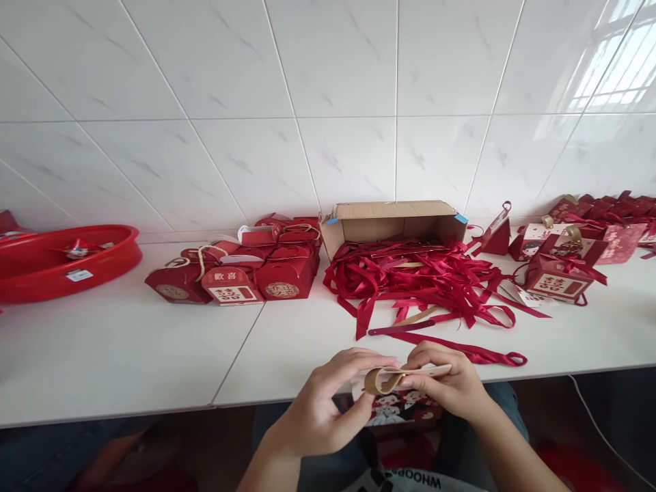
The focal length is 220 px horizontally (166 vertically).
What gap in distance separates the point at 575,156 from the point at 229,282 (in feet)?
3.45

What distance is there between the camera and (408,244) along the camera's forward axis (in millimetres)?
577

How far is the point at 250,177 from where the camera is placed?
2.363 feet

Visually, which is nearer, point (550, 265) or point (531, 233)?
point (550, 265)

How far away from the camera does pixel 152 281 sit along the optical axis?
580 mm

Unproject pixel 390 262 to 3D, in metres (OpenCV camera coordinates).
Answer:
(0.154, 0.055, 0.519)

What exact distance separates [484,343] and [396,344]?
161 millimetres

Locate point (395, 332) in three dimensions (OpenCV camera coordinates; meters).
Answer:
(0.130, 0.224, 0.398)

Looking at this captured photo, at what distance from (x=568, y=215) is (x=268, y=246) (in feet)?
3.08

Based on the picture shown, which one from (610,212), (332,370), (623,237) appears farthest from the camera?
(610,212)

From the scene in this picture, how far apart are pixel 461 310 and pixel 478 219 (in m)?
0.49

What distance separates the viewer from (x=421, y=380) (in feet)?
0.71

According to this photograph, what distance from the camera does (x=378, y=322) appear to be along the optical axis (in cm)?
42.8

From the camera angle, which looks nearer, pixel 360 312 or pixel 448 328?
pixel 448 328

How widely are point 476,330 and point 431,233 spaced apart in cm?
37.6

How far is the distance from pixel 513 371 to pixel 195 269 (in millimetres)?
675

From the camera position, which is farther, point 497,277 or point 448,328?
point 497,277

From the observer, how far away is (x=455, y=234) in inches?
20.09

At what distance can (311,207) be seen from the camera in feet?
2.52

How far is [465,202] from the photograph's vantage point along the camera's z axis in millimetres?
650

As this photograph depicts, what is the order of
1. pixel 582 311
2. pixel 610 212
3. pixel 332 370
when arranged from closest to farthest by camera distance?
pixel 332 370, pixel 582 311, pixel 610 212

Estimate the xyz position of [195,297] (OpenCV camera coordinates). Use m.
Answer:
(-0.285, 0.155, 0.582)

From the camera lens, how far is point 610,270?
41.4cm
